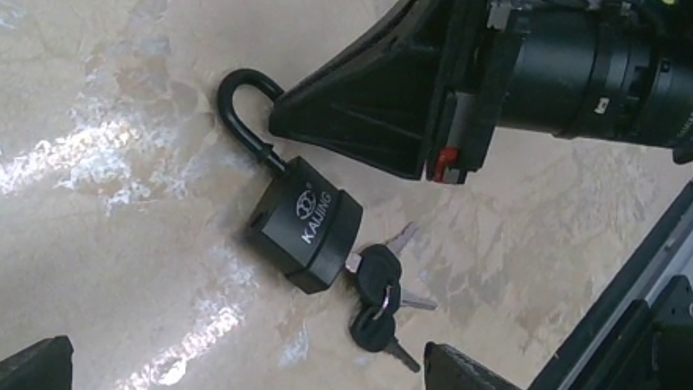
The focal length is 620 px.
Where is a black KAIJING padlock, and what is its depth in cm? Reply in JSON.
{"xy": [305, 222], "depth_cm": 30.4}
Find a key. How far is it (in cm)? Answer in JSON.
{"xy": [371, 329], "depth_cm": 35.0}
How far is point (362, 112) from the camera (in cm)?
28.8
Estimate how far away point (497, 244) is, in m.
0.437
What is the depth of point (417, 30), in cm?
24.5
